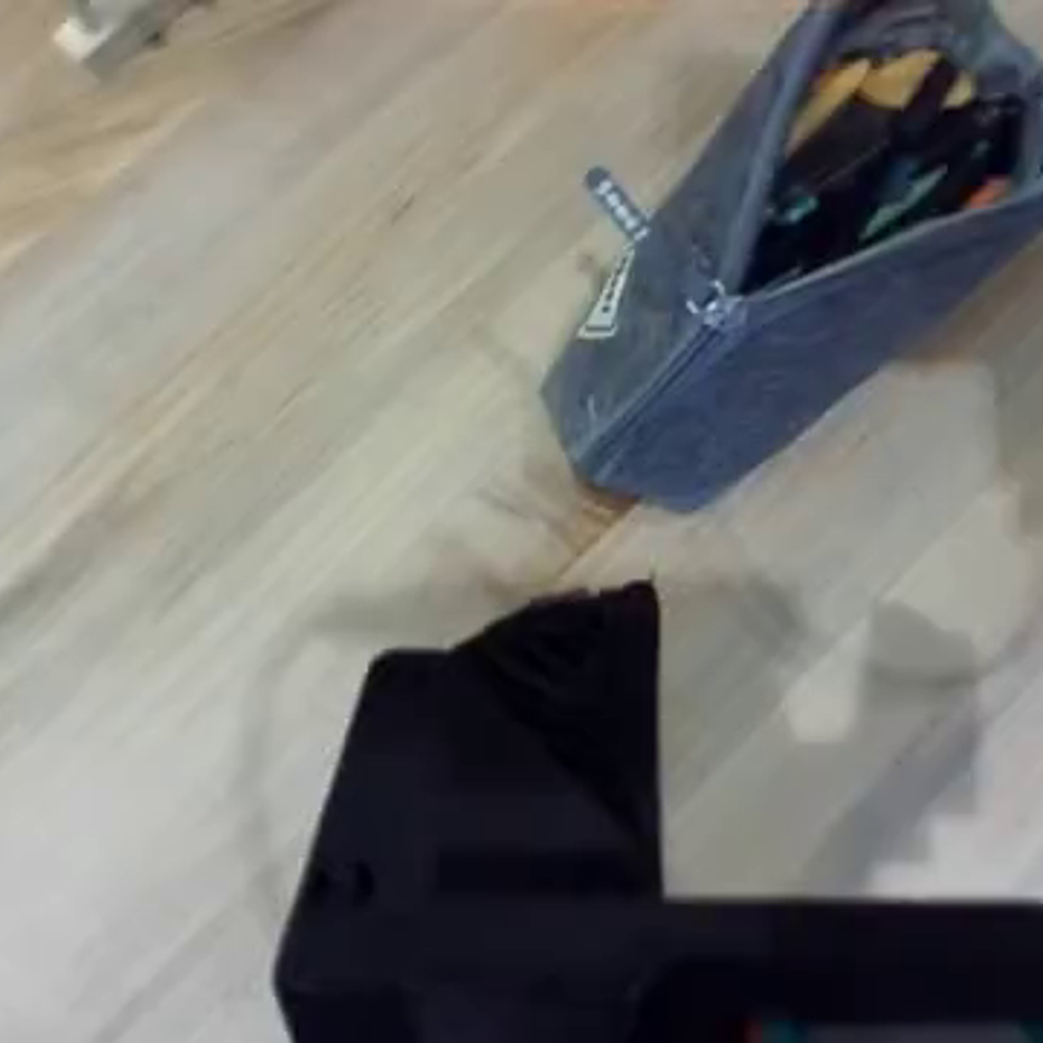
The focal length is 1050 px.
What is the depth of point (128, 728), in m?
0.375
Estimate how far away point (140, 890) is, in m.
0.369
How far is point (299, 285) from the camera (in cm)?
40.2
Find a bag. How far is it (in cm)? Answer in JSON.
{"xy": [705, 363], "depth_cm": 32.3}
